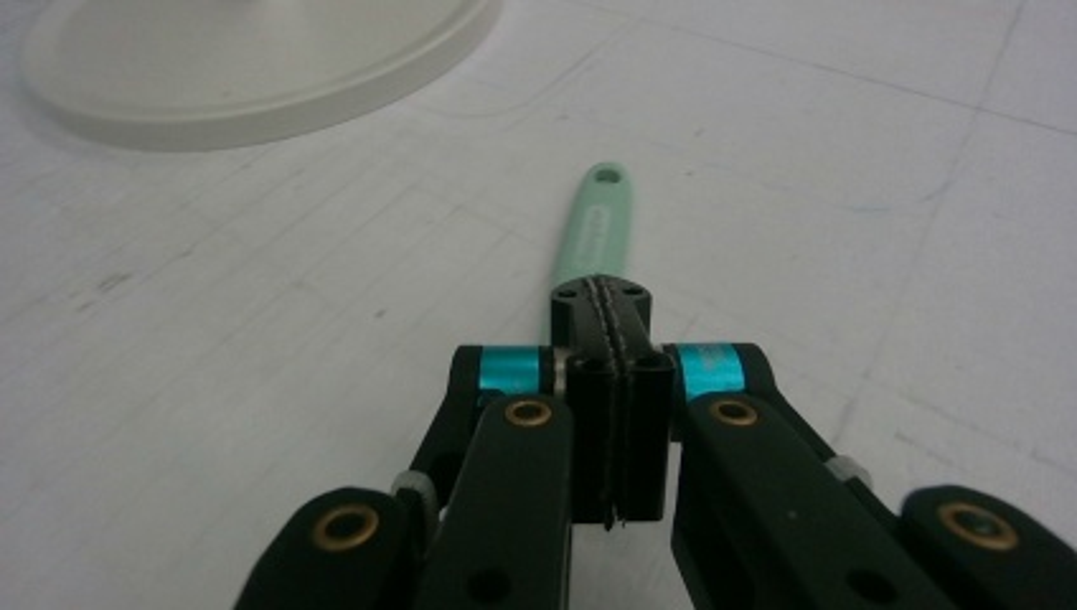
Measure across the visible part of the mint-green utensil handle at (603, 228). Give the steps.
Physical size ~ 1.8 cm
Edges: (568, 221), (627, 234)
Size in the image = sqrt((627 - 568)**2 + (234 - 221)**2) = 60 px
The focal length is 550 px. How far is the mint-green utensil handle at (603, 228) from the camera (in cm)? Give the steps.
Depth = focal length * physical size / size in the image = 550 * 1.8 / 60 = 16.5 cm
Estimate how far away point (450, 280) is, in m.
0.156
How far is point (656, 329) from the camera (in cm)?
14.2
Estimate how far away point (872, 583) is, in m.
0.047
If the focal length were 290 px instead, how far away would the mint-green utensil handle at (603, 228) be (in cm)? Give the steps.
Depth = focal length * physical size / size in the image = 290 * 1.8 / 60 = 8.7 cm
